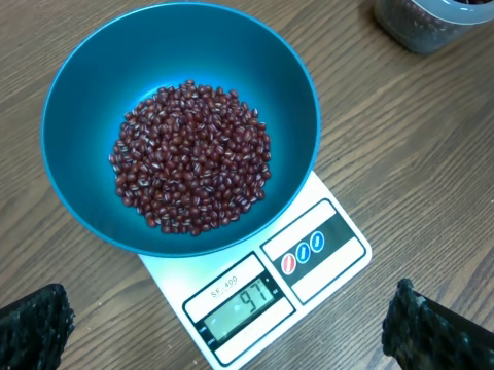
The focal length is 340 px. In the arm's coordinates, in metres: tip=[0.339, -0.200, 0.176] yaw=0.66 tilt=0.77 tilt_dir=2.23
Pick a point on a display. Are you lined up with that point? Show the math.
Display: at (238, 309)
Where the gripper would land if it went straight down: (230, 298)
Error right in the picture: about 0.006 m
Error up in the picture: about -0.007 m
Picture right, in the arm's axes = (cos(yaw), sin(yaw)) = (cos(0.66), sin(0.66)) = (0.790, 0.613)
Picture up, in the arm's axes = (-sin(yaw), cos(yaw)) = (-0.613, 0.790)
Move = error right * picture right + error up * picture up = 0.006 * (0.790, 0.613) + (-0.007) * (-0.613, 0.790) = (0.009, -0.002) m
Goal = tip + move = (0.339, -0.200) + (0.009, -0.002) = (0.348, -0.202) m
Distance to move = sqrt(0.009^2 + (-0.002)^2) = 0.009 m
Lined up (within 0.02 m)? 0.009 < 0.02, so yes
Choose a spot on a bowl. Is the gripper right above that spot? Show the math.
Bowl: at (284, 94)
Where the gripper would land if it went straight down: (230, 298)
Error right in the picture: about 0.036 m
Error up in the picture: about 0.136 m
Picture right, in the arm's axes = (cos(yaw), sin(yaw)) = (cos(0.66), sin(0.66)) = (0.790, 0.613)
Picture up, in the arm's axes = (-sin(yaw), cos(yaw)) = (-0.613, 0.790)
Move = error right * picture right + error up * picture up = 0.036 * (0.790, 0.613) + 0.136 * (-0.613, 0.790) = (-0.055, 0.130) m
Goal = tip + move = (0.339, -0.200) + (-0.055, 0.130) = (0.284, -0.070) m
Distance to move = sqrt((-0.055)^2 + 0.130^2) = 0.141 m
Lined up (within 0.02 m)? 0.141 >= 0.02, so no
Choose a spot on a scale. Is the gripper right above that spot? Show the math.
Scale: at (305, 258)
Where the gripper would land if it went straight down: (230, 298)
Error right in the picture: about 0.058 m
Error up in the picture: about 0.030 m
Picture right, in the arm's axes = (cos(yaw), sin(yaw)) = (cos(0.66), sin(0.66)) = (0.790, 0.613)
Picture up, in the arm's axes = (-sin(yaw), cos(yaw)) = (-0.613, 0.790)
Move = error right * picture right + error up * picture up = 0.058 * (0.790, 0.613) + 0.030 * (-0.613, 0.790) = (0.027, 0.059) m
Goal = tip + move = (0.339, -0.200) + (0.027, 0.059) = (0.366, -0.141) m
Distance to move = sqrt(0.027^2 + 0.059^2) = 0.065 m
Lined up (within 0.02 m)? 0.065 >= 0.02, so no
